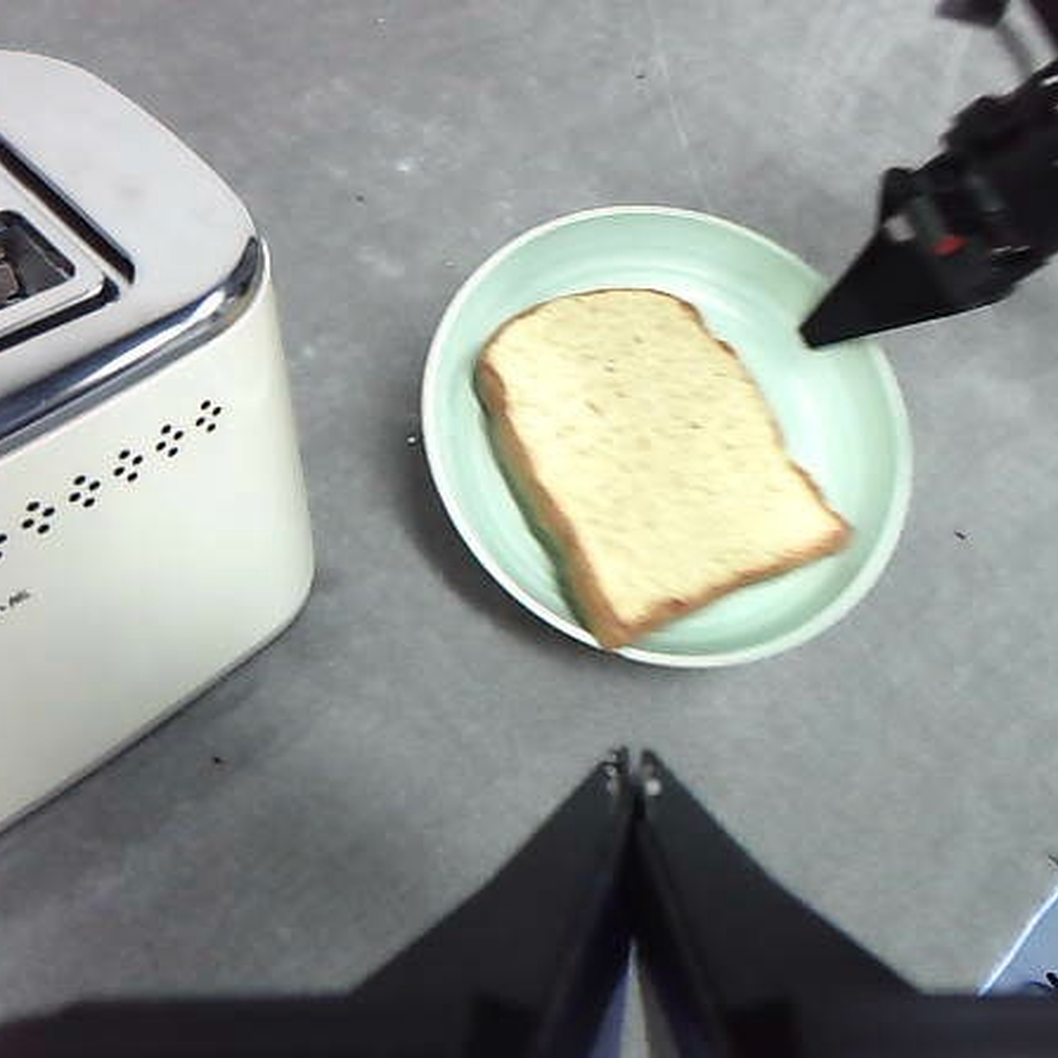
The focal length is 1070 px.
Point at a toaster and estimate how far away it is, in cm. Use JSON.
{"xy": [48, 474], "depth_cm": 27.6}
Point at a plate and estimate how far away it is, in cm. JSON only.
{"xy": [803, 415], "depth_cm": 50.6}
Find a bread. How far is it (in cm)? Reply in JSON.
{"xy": [649, 453], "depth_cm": 45.8}
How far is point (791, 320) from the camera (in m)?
0.51
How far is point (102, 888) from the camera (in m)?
0.38
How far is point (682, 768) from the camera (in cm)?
42.3
